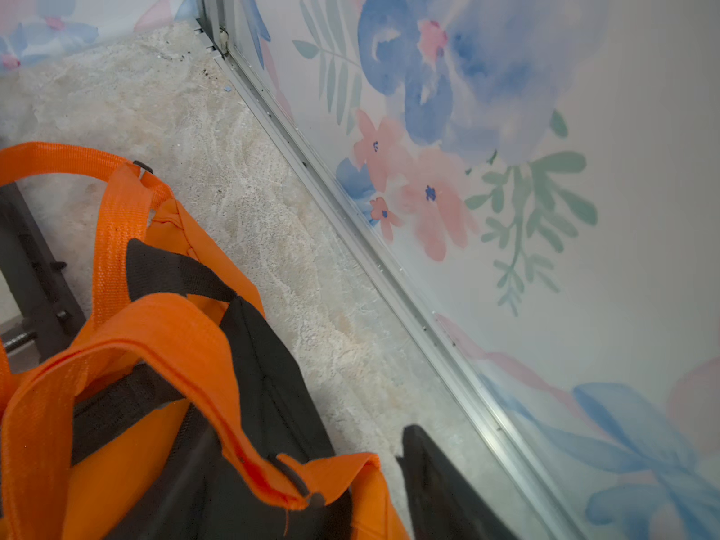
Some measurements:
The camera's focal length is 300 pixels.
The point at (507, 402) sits 31.4 cm from the camera.
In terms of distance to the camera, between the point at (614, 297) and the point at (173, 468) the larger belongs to the point at (614, 297).
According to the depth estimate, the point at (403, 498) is 7.2 cm from the camera.
